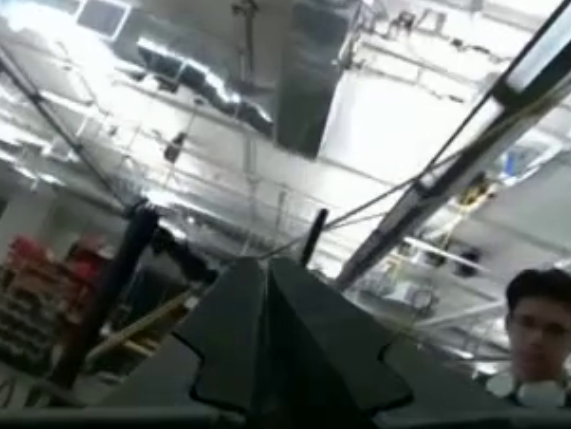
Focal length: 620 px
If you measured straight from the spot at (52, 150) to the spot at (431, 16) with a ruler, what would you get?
2.93 m
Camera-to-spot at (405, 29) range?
2.63 m
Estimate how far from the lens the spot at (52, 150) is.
4.33 m
